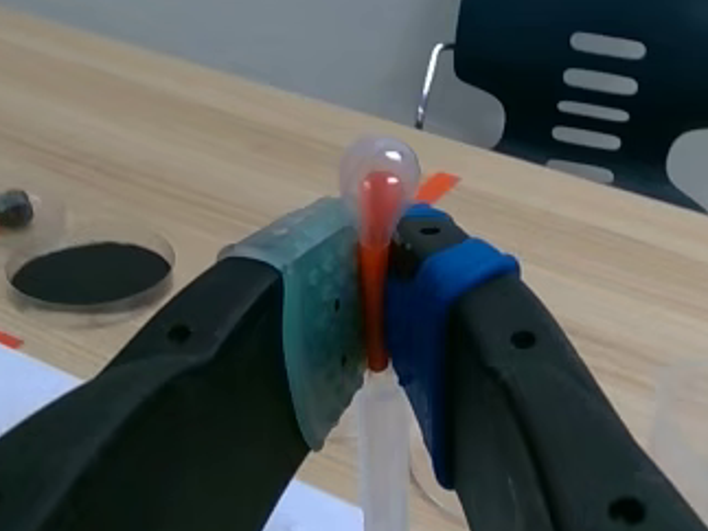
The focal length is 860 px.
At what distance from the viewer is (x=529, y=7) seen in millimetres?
1205

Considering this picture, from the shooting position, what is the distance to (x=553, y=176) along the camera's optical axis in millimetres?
669

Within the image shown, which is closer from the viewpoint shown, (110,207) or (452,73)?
(110,207)

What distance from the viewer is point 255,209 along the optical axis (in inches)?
23.15

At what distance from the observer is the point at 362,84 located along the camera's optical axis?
1469 mm

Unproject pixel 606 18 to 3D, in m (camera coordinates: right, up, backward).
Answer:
(0.365, 0.358, -1.198)

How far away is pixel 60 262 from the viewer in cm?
51.2

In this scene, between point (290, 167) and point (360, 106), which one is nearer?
point (290, 167)

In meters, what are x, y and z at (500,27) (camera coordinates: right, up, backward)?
(0.214, 0.347, -1.223)

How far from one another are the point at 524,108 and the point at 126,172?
822 mm

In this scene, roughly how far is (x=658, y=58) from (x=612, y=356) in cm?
85.4

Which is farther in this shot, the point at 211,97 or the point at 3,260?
the point at 211,97

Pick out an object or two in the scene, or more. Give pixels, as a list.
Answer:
- dropper (384, 516)

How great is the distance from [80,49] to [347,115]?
0.266m

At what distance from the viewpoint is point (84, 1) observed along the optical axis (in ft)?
4.763

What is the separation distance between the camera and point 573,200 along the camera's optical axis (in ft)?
2.083

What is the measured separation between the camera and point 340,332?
0.380 feet

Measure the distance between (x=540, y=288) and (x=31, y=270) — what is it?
0.297 m
